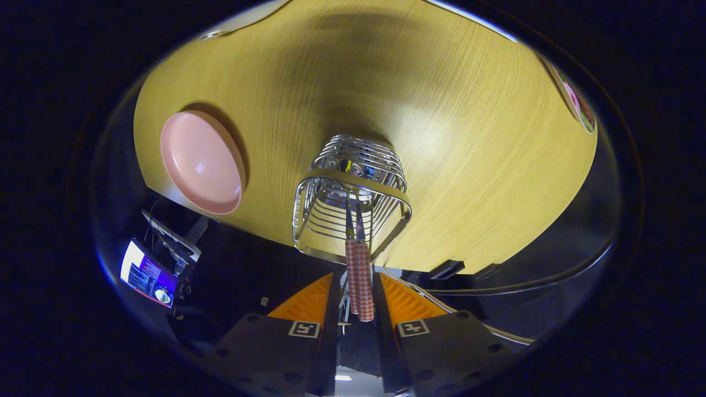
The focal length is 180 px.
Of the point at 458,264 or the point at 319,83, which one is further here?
the point at 458,264

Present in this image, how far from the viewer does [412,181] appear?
0.202 m

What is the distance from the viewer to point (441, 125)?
14.8 cm

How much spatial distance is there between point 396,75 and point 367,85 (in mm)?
29

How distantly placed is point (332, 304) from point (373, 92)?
190mm

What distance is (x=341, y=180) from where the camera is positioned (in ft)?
0.318

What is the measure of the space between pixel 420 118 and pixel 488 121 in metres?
0.078

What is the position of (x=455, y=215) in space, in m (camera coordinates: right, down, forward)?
(0.142, 0.017, 0.235)

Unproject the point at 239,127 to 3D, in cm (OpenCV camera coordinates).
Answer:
(-14.5, -11.1, 16.6)

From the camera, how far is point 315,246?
0.337m

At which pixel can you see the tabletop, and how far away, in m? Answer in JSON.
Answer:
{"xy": [469, 165], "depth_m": 0.174}

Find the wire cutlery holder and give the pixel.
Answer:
(353, 201)

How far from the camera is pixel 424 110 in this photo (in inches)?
5.50

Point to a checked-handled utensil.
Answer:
(359, 278)

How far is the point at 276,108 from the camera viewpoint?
0.150 metres

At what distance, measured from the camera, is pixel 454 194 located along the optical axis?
207 millimetres

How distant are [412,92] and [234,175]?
0.255 meters

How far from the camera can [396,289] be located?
4.08 inches

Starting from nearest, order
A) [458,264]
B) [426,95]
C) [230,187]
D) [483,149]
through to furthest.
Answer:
1. [426,95]
2. [483,149]
3. [230,187]
4. [458,264]

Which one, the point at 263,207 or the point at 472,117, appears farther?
the point at 263,207
